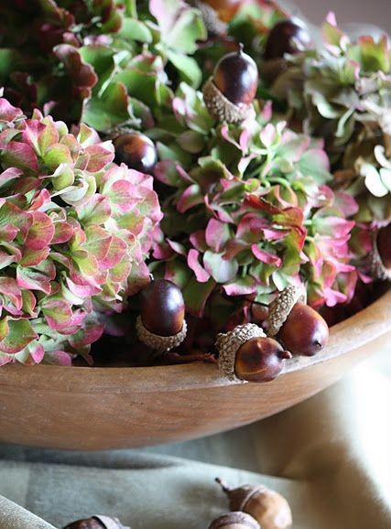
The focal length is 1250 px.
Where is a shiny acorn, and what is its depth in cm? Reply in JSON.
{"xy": [232, 87], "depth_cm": 51.3}
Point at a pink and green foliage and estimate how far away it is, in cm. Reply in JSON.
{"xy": [249, 210], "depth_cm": 50.0}
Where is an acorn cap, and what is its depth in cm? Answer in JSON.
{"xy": [233, 346], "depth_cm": 46.6}
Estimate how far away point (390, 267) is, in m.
0.541
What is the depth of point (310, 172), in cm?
54.1
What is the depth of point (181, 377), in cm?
47.0
